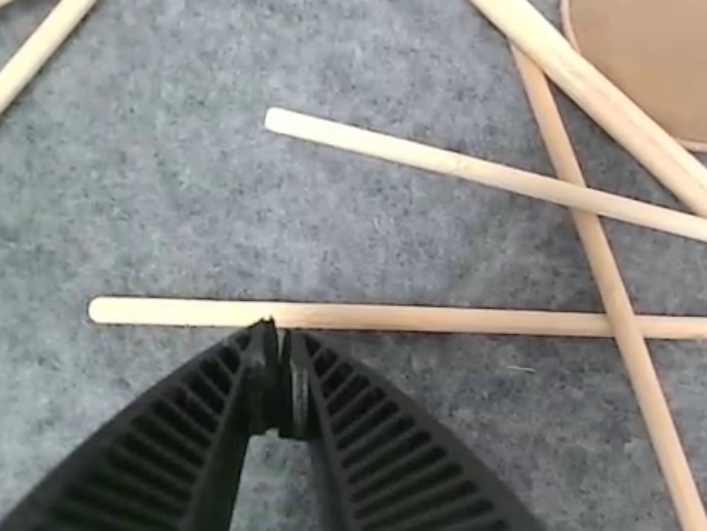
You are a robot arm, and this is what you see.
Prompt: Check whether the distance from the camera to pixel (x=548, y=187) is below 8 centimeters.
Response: no

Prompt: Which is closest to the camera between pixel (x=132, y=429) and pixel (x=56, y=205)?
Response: pixel (x=132, y=429)

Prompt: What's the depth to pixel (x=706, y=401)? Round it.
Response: approx. 18 centimeters

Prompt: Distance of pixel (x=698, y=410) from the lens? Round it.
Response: approx. 17 centimeters

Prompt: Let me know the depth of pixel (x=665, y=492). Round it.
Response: approx. 17 centimeters

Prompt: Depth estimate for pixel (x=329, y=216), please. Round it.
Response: approx. 17 centimeters

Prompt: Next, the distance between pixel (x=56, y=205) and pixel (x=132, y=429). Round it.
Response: approx. 8 centimeters

